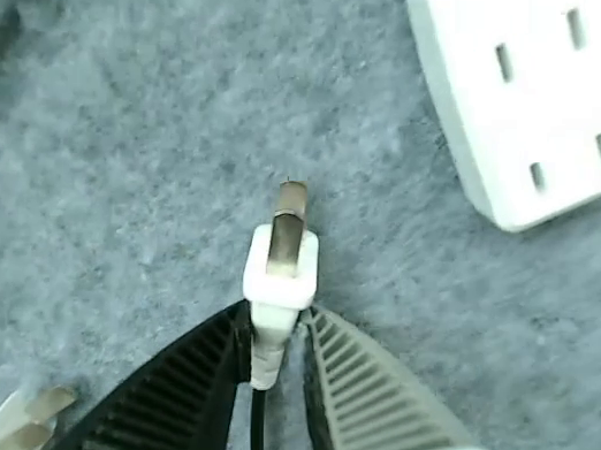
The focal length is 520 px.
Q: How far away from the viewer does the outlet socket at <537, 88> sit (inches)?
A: The camera is 3.5 inches from the outlet socket at <537, 88>.
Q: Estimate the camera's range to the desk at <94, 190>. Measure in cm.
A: I'd say 11.5 centimetres.
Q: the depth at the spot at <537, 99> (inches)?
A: Around 3.5 inches.
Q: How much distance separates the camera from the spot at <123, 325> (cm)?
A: Maybe 13.0 centimetres.
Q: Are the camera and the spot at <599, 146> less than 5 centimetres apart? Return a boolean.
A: False
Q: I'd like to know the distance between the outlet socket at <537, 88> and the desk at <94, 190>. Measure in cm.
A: Approximately 9.1 centimetres.
